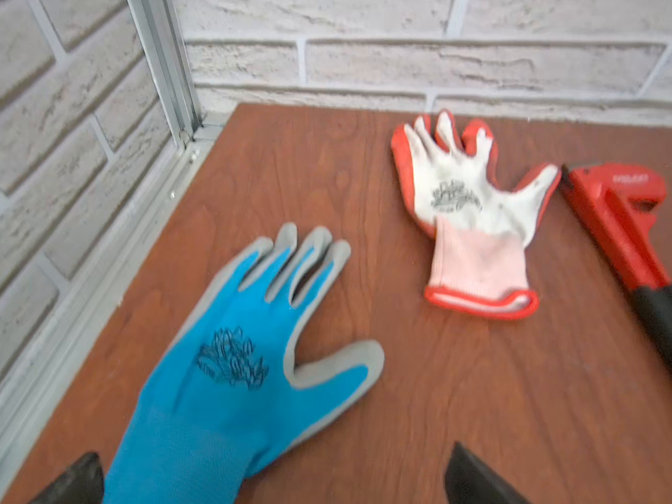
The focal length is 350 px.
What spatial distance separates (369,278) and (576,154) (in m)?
0.242

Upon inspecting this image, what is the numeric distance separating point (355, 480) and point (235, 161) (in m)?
0.289

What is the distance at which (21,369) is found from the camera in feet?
0.794

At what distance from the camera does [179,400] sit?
0.605 ft

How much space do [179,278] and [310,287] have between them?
110 mm

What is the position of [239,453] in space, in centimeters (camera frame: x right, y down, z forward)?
(-5.1, 9.8, 17.1)

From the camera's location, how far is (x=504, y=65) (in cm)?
38.4

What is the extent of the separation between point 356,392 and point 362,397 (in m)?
0.017

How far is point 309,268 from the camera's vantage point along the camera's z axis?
24.9cm

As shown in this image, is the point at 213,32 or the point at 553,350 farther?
the point at 213,32

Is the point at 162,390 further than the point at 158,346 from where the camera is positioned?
No

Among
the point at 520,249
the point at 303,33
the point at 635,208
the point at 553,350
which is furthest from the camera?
the point at 303,33

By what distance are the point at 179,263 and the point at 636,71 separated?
1.454ft

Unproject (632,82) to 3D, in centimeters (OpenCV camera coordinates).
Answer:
(26.9, -14.6, 38.6)

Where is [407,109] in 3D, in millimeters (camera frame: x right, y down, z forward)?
(75, -148, 418)

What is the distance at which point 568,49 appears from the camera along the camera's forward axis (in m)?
0.372

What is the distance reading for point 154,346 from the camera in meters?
0.221

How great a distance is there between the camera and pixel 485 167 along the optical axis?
0.333 metres

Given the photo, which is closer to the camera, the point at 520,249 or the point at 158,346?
the point at 158,346

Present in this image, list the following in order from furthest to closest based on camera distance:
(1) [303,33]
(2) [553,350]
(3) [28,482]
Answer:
(1) [303,33] > (2) [553,350] > (3) [28,482]

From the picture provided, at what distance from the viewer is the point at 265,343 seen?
8.44 inches

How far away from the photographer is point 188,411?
0.599 feet

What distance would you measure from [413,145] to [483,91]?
119 mm
